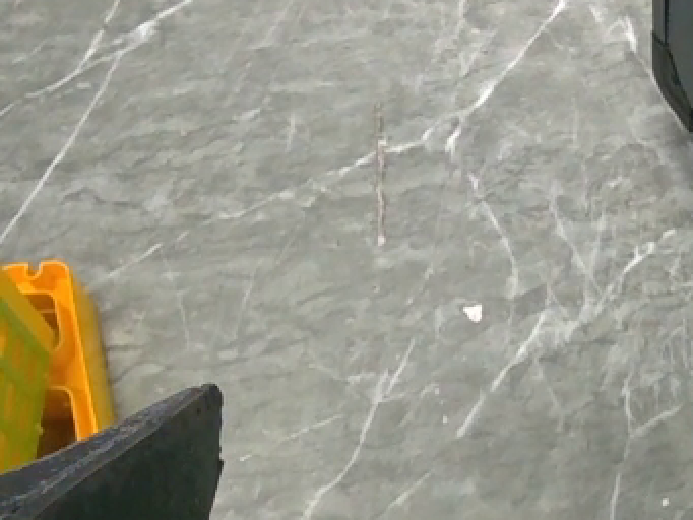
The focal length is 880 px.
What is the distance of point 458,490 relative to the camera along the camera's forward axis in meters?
0.402

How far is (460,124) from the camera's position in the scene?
20.59 inches

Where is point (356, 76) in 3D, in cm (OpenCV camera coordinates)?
(0.9, -11.2, 55.4)

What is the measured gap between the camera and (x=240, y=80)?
0.563m

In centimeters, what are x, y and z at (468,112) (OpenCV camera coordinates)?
(7.4, -8.8, 52.7)

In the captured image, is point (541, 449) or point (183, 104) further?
point (183, 104)

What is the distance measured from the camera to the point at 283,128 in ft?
1.761

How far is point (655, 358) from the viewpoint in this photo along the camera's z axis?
423mm

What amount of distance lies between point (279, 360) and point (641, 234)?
0.205 meters

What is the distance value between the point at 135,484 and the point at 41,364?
0.318 metres

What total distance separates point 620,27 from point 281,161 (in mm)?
234

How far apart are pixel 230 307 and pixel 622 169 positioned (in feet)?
0.759

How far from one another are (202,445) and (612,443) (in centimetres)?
30.2

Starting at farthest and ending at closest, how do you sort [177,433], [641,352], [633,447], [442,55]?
[442,55] > [641,352] > [633,447] > [177,433]

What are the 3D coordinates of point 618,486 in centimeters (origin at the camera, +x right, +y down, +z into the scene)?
(12.7, 10.6, 39.1)

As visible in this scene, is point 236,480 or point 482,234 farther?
point 482,234

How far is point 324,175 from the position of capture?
514mm

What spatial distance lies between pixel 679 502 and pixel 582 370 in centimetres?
8.1

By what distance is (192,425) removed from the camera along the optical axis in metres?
0.140

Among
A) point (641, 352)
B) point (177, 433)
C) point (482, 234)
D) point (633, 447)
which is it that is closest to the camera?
point (177, 433)

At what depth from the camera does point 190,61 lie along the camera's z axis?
0.576 m

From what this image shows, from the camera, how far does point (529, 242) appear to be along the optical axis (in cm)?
47.1

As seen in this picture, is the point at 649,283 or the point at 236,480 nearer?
the point at 236,480
